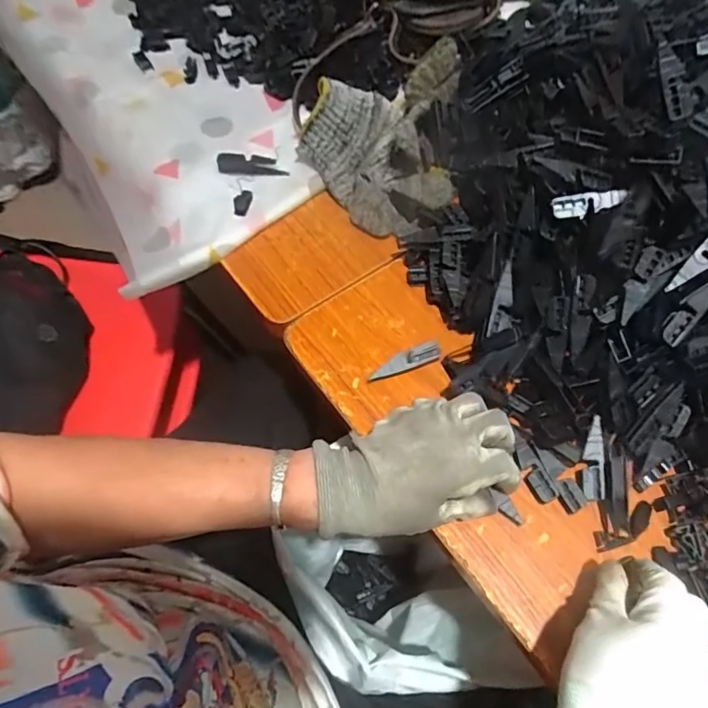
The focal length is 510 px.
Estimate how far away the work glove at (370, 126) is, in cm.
49.5
